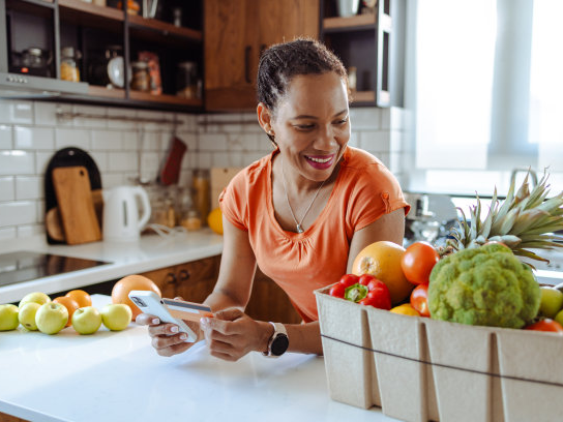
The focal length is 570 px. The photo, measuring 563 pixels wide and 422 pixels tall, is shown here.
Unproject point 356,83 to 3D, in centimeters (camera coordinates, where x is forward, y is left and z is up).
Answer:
(320, -42, 72)

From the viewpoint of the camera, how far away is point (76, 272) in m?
2.23

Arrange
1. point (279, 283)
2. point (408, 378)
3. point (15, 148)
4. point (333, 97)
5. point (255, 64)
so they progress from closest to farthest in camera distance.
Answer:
point (408, 378)
point (333, 97)
point (279, 283)
point (15, 148)
point (255, 64)

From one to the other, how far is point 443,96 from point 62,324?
2501 mm

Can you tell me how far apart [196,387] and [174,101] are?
2343 mm

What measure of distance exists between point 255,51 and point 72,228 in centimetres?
138

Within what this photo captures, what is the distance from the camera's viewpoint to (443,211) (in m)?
3.05

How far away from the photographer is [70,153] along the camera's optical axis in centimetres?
293

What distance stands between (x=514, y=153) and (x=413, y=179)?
22.9 inches

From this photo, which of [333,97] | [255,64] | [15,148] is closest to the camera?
[333,97]

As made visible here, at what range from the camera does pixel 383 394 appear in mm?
942

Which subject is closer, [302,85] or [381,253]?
[381,253]

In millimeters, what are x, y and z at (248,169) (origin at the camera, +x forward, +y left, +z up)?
(1725, 98, 127)

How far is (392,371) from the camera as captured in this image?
2.99 feet

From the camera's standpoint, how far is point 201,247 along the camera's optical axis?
2846 millimetres

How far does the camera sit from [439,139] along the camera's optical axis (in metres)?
3.26

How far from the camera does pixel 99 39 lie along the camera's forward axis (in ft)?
10.0

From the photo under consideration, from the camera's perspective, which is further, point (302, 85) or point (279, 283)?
point (279, 283)

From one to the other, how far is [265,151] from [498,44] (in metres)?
1.45

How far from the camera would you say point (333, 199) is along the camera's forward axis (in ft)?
4.89

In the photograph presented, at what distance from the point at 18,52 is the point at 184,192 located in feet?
4.17

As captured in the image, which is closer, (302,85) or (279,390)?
(279,390)

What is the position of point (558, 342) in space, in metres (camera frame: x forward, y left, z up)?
(0.74, -0.36, -0.17)
